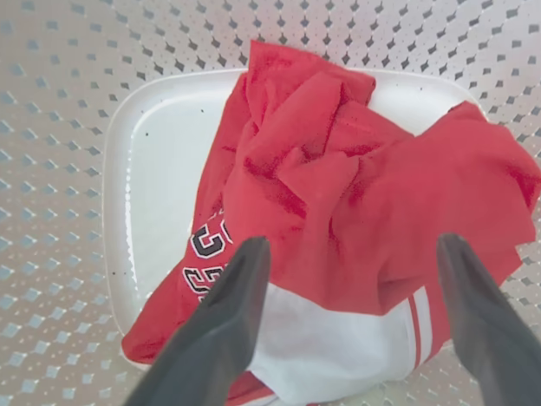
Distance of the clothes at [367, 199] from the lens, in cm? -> 19.1 cm.
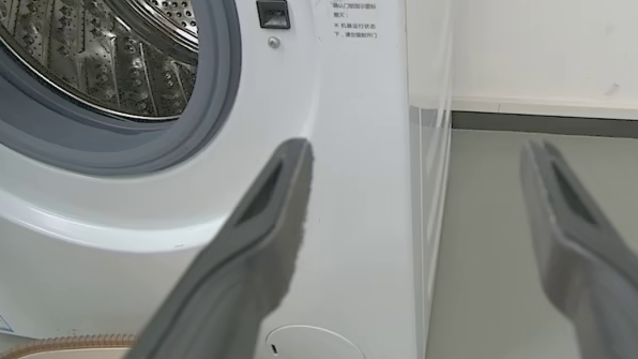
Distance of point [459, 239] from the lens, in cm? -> 82.4 cm.
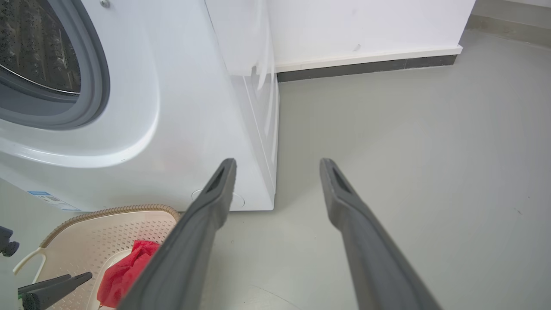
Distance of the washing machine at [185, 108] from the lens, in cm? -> 26.5 cm.
